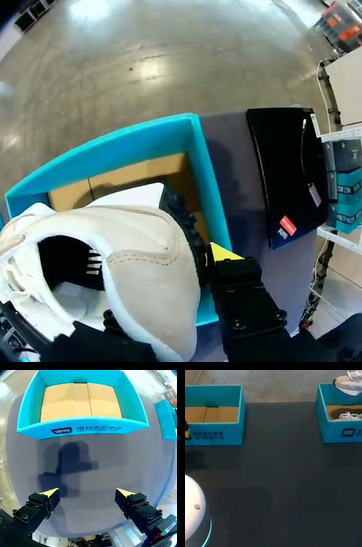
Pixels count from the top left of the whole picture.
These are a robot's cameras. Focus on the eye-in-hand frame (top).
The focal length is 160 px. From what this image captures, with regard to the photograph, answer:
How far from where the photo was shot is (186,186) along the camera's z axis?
0.984ft

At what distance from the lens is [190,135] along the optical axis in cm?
18.7

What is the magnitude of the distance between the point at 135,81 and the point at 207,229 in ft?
4.098

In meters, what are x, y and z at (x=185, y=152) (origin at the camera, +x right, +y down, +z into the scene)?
(0.007, -0.053, 0.296)

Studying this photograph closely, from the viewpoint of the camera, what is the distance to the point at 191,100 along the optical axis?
3.565ft

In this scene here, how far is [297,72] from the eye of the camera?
3.629ft

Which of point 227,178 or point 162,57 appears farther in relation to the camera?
point 162,57

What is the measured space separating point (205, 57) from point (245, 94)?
49.0 centimetres

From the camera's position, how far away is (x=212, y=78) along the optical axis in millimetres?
1083

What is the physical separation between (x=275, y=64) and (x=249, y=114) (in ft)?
5.095

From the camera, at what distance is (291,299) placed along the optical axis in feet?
1.073

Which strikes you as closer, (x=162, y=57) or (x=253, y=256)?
(x=253, y=256)

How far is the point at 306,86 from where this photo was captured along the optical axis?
111.6 cm

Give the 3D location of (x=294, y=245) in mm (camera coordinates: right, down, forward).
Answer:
(296, 171, 315)

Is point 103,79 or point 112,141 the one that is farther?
point 103,79

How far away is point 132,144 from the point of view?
193mm

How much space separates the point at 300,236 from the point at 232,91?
3.880ft
